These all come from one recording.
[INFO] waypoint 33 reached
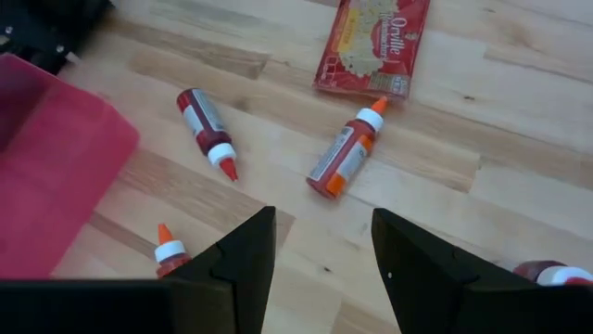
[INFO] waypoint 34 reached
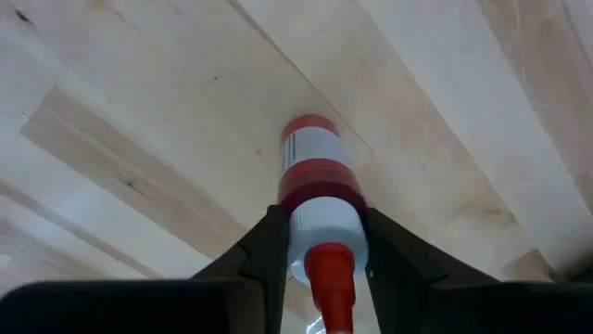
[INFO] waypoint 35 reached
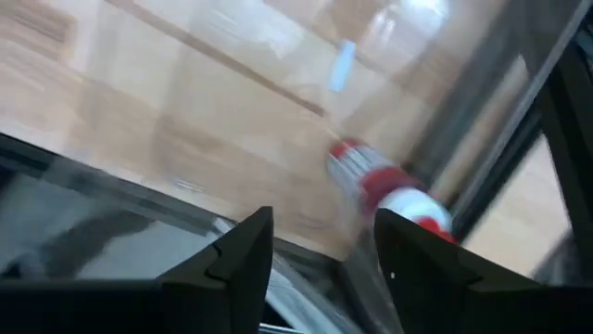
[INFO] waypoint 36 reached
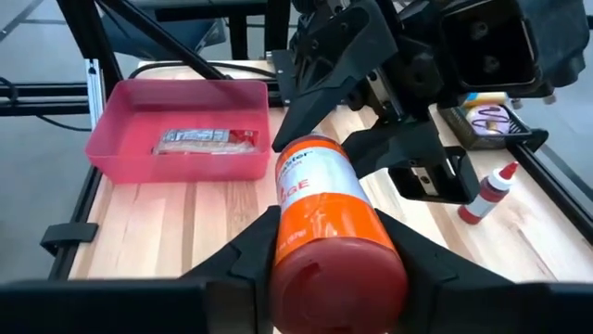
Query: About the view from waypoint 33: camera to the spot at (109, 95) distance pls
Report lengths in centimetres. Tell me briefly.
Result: Close to 40.3 cm.
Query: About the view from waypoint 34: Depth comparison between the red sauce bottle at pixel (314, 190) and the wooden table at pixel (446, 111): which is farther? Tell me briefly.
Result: The wooden table lies farther out.
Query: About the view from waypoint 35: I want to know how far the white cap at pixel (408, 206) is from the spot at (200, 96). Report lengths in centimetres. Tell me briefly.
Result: About 14.1 cm apart.
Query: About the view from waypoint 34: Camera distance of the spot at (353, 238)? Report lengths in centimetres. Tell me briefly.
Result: Roughly 8.9 cm from the viewpoint.
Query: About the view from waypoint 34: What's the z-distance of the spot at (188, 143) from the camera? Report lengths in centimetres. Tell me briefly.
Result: Maybe 17.4 cm.
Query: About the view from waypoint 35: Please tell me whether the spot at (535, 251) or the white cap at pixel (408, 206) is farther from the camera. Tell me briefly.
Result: The farther one is the spot at (535, 251).
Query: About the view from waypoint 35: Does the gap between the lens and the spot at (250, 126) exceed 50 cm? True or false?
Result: false
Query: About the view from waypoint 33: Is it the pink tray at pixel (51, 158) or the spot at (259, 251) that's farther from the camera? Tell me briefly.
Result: The pink tray at pixel (51, 158), by depth.
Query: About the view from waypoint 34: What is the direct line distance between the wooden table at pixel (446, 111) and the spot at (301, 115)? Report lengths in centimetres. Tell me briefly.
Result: I get 8.6 cm.
